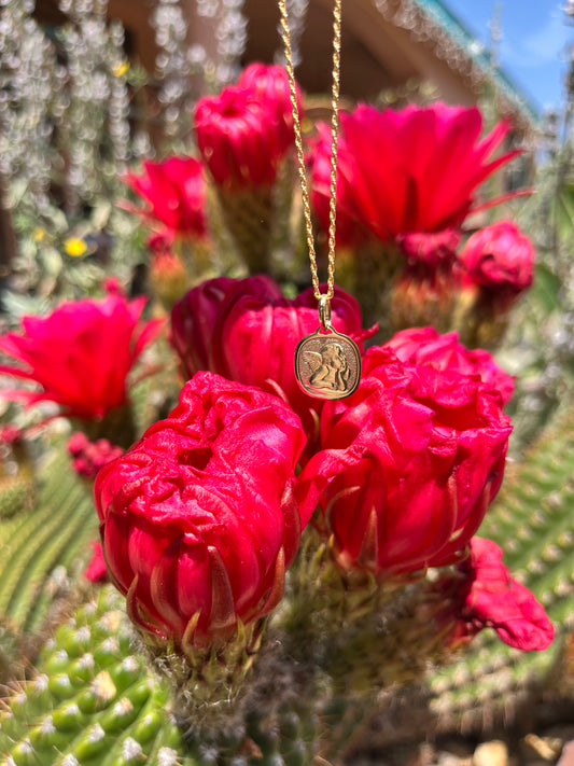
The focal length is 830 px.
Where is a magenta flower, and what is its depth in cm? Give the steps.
Pixel: (205, 513)
Edges: (170, 638), (239, 384)
Size in the image = √((239 − 170)² + (638 − 384)²) = 263 px
Physical size ≈ 5.4 cm
Distance from the camera = focal length × physical size ÷ size in the image = 830 × 5.4 ÷ 263 = 17.0 cm
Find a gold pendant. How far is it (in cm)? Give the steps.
Pixel: (327, 360)
Edges: (321, 295), (332, 398)
Size in the image = √((332 − 321)² + (398 − 295)²) = 104 px
Physical size ≈ 2.3 cm
Distance from the camera = focal length × physical size ÷ size in the image = 830 × 2.3 ÷ 104 = 18.4 cm
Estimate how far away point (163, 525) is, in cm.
16.4
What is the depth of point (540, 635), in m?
0.212
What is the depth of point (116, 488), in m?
0.170
